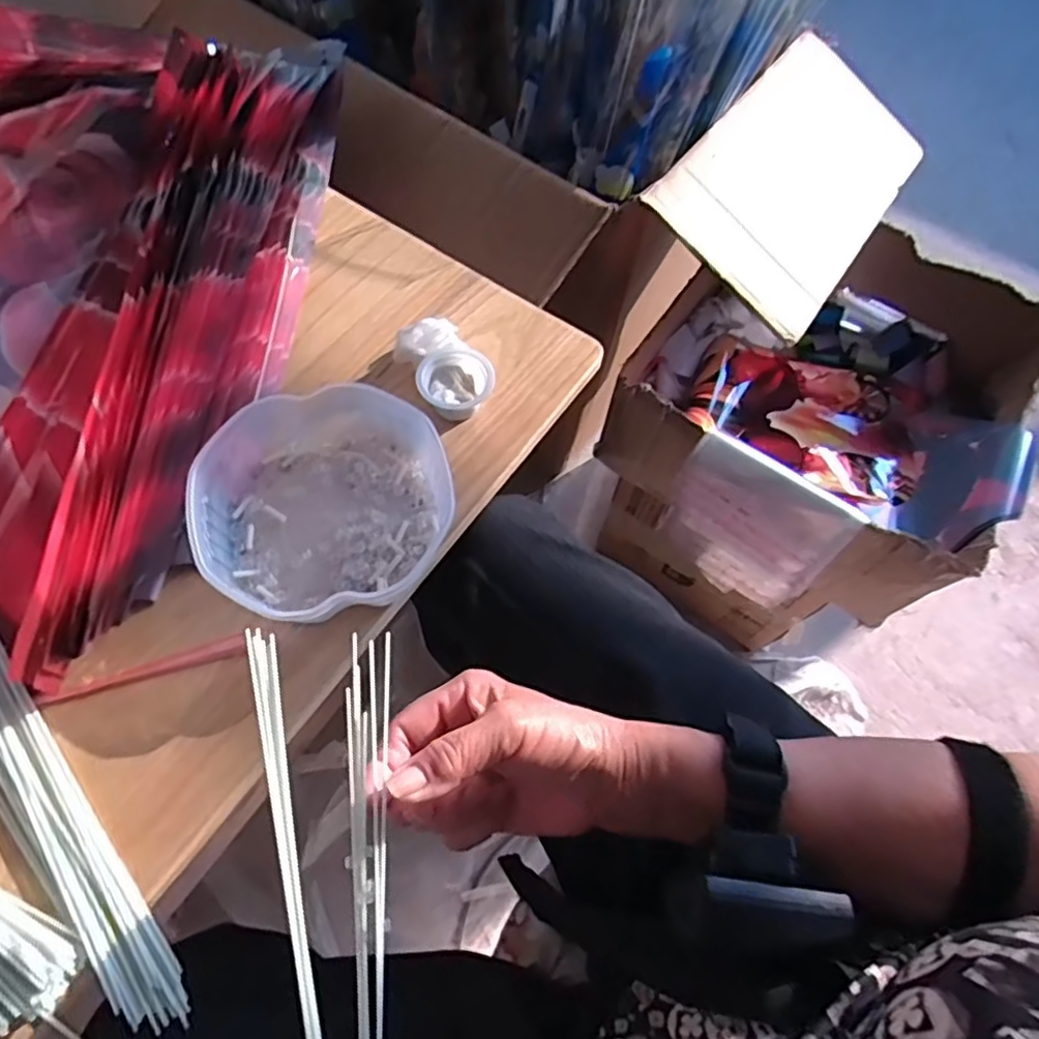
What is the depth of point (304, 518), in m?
0.403
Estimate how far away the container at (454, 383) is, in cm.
48.7
